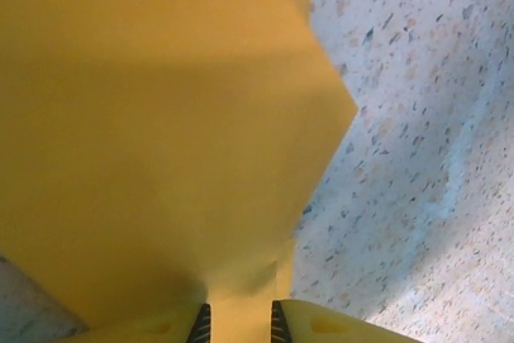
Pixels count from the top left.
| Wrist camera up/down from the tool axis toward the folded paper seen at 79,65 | Up. |
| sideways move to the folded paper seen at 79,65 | Left: 0.018 m. |
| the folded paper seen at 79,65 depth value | 0.056 m. |
